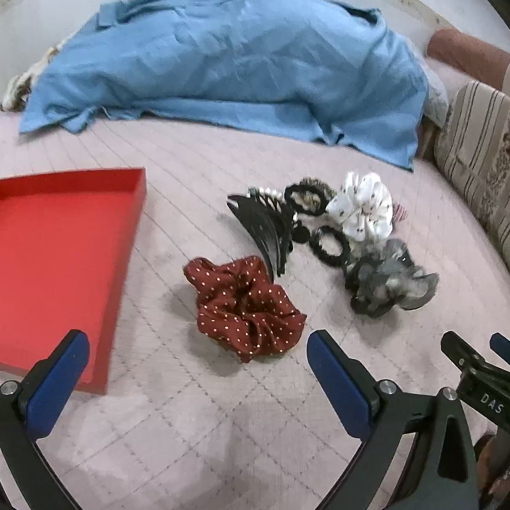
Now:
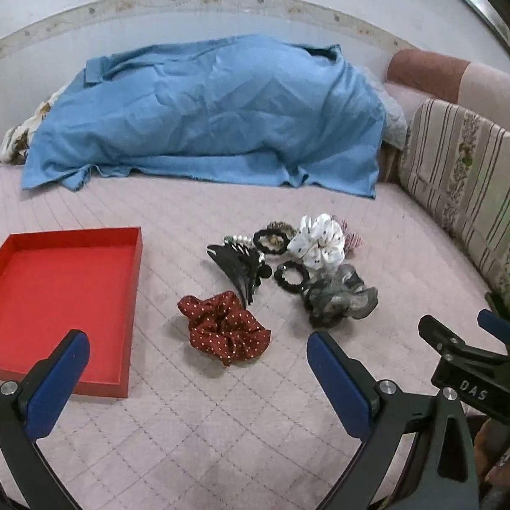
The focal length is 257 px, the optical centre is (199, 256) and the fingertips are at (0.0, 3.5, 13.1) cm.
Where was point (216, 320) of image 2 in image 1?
[235, 295]
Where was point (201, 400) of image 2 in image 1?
[206, 407]
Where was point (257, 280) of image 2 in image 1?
[290, 244]
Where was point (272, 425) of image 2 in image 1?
[295, 447]
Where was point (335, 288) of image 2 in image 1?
[393, 268]
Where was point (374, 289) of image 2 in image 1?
[435, 275]
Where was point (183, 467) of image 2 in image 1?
[174, 494]
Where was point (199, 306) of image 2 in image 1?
[213, 274]
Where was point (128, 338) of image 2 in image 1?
[115, 312]
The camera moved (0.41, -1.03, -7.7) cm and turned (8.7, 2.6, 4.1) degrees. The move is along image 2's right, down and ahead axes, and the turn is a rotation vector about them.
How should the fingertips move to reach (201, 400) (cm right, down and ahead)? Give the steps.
Same point in image 1: (206, 407)
Lens distortion: noticeable, but triangulation still works here
With the camera's turn undone = (206, 407) rotated by (-8.7, -2.6, -4.1) degrees = (208, 464)
Disparity in y = 464 - 400 = 64 px
Pixels from centre = 464 - 256 = 208 px
Depth = (focal length * move down - pixels from centre * move ahead) / disparity = (257 * (-1.03) - 208 * (-7.7)) / 64 = (-264.71 - (-1601.6)) / 64 = 1336.89 / 64 = 20.9 cm
Right of the camera ≈ 0.2 cm
Down from the camera ≈ 13.1 cm
From the fingertips = (right, down, depth) - fingertips = (0.2, 13.1, 20.9) - (0.0, 3.5, 13.1) = (0.2, 9.6, 7.8) cm
Would closing now pinch that exact spot? no
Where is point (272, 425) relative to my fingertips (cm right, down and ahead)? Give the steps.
Same point in image 1: (295, 447)
Lens distortion: too large to triangulate
Depth by eye ≈ 19.0 cm
Right of the camera ≈ 6.6 cm
Down from the camera ≈ 15.4 cm
From the fingertips = (right, down, depth) - fingertips = (6.6, 15.4, 19.0) - (0.0, 3.5, 13.1) = (6.6, 11.9, 5.9) cm
Would closing now pinch that exact spot? no
